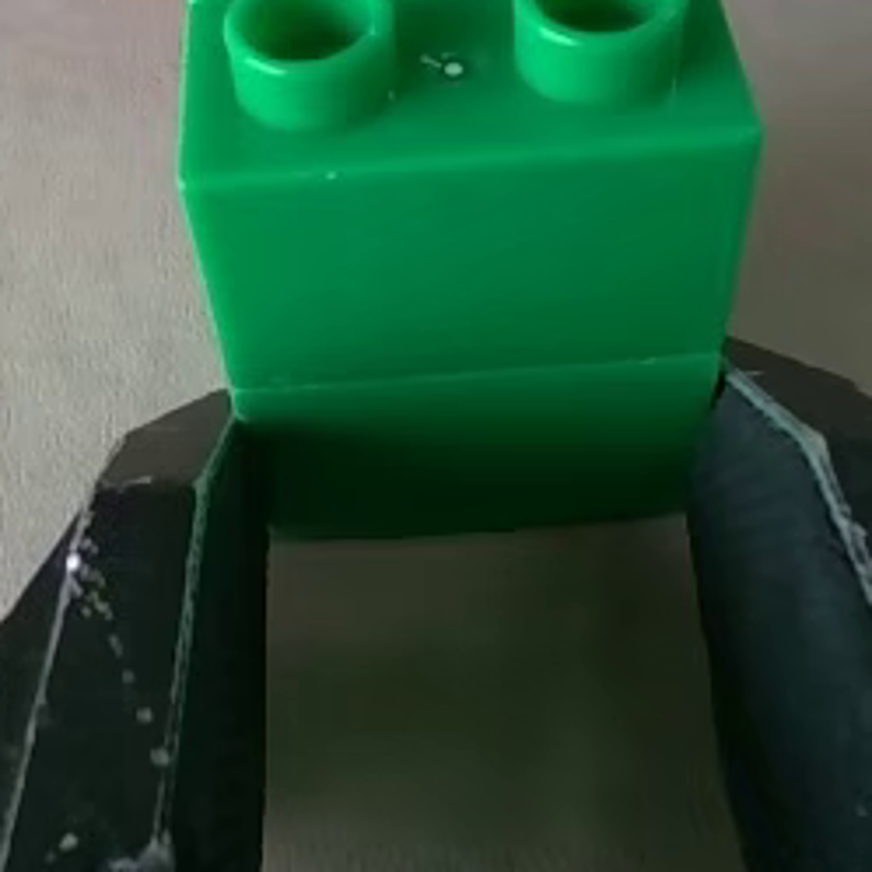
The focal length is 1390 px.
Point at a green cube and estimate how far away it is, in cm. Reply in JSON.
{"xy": [474, 127], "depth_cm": 7.7}
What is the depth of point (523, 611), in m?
0.10
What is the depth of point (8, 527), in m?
0.11
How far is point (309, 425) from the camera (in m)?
0.09
